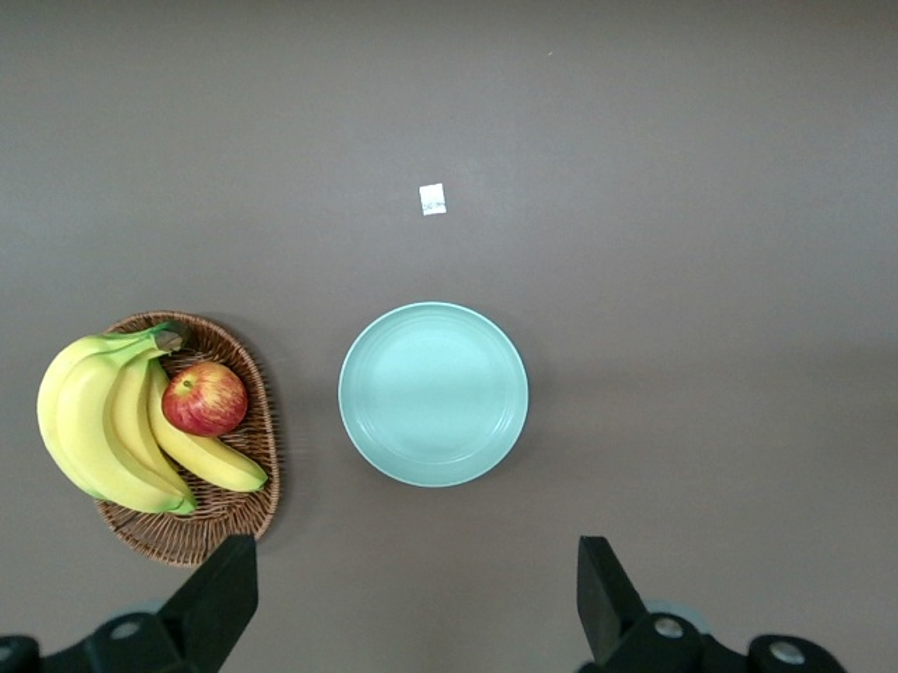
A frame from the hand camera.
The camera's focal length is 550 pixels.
Which direction, left or right, do you sweep the red-yellow apple to get it farther from the gripper, as the camera sees it?
Left.

Would the red-yellow apple have to move rightward in the picture to reach its centre?
Yes.

